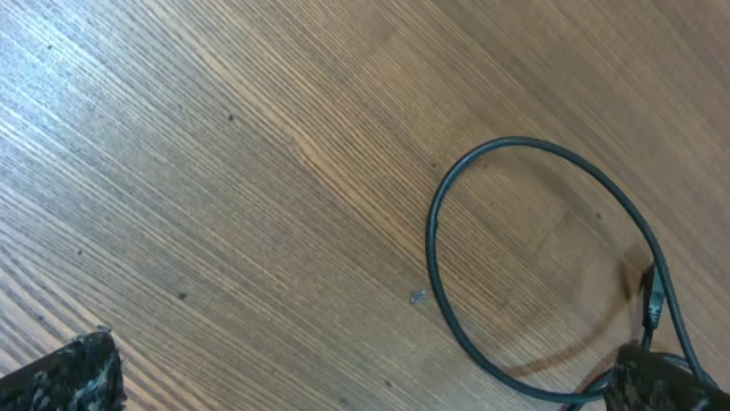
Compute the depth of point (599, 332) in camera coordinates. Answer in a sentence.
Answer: It's about 346 millimetres away.
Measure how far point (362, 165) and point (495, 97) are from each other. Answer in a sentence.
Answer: That's roughly 104 millimetres.
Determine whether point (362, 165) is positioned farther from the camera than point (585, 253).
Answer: No.
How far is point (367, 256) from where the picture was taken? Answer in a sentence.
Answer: I'd estimate 291 millimetres.
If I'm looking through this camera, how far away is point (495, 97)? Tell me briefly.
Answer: About 328 millimetres.
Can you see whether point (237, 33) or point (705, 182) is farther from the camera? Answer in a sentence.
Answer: Point (705, 182) is farther.
